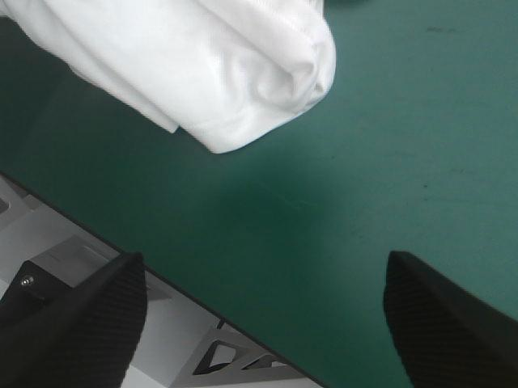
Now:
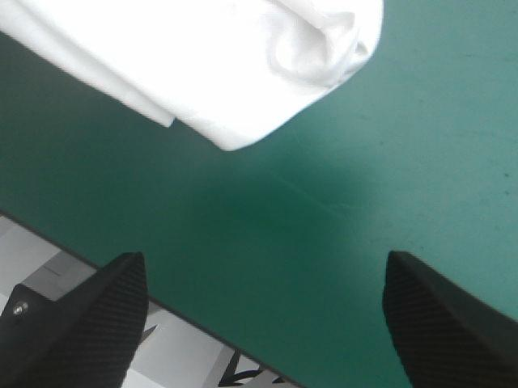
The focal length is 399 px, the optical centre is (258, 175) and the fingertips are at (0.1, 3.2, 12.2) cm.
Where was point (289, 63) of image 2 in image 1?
[266, 95]
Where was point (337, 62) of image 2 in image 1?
[301, 96]
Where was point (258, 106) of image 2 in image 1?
[242, 122]
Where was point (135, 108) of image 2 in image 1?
[150, 118]
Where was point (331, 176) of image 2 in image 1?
[295, 179]
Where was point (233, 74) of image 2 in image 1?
[224, 98]
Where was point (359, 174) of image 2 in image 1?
[316, 179]
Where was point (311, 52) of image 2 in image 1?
[282, 88]
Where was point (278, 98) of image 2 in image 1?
[257, 118]
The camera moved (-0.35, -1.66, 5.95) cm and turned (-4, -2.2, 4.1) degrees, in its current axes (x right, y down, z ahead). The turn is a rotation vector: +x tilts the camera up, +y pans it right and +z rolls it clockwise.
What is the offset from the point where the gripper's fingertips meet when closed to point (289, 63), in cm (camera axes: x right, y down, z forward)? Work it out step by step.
In image 1: (266, 95)
Lens distortion: small
With the camera's turn undone = (266, 95) rotated by (4, 2.2, -4.1) degrees = (275, 65)
Disparity in x = 275 − 289 = -14 px
Pixels from centre = 275 − 258 = 17 px
Depth = (focal length × move right − pixels from centre × move ahead) ÷ disparity = (399 × (-0.35) − 17 × 5.95) ÷ (-14) = (-139.65 − 101.15) ÷ (-14) = -240.8 ÷ (-14) = 17.2 cm
Right of the camera = (x − centre x) × depth ÷ focal length = (289 − 258) × 17.2 ÷ 399 = 1.3 cm
Down from the camera = (y − centre y) × depth ÷ focal length = (63 − 175) × 17.2 ÷ 399 = -4.8 cm
Offset = (right, down, depth) − fingertips = (1.3, -4.8, 17.2) − (0.1, 3.2, 12.2) = (1.2, -8.0, 5.0) cm
Between the fingers? no
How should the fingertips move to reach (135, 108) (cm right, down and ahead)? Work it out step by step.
In image 1: (150, 118)
Lens distortion: small
With the camera's turn undone = (150, 118) rotated by (4, 2.2, -4.1) degrees = (160, 97)
Disparity in x = 160 − 135 = 25 px
Pixels from centre = 160 − 258 = -98 px
Depth = (focal length × move right − pixels from centre × move ahead) ÷ disparity = (399 × (-0.35) − (-98) × 5.95) ÷ 25 = (-139.65 − (-583.1)) ÷ 25 = 443.45 ÷ 25 = 17.7 cm
Right of the camera = (x − centre x) × depth ÷ focal length = (135 − 258) × 17.7 ÷ 399 = -5.5 cm
Down from the camera = (y − centre y) × depth ÷ focal length = (108 − 175) × 17.7 ÷ 399 = -3.0 cm
Offset = (right, down, depth) − fingertips = (-5.5, -3.0, 17.7) − (0.1, 3.2, 12.2) = (-5.6, -6.2, 5.5) cm
Between the fingers? no
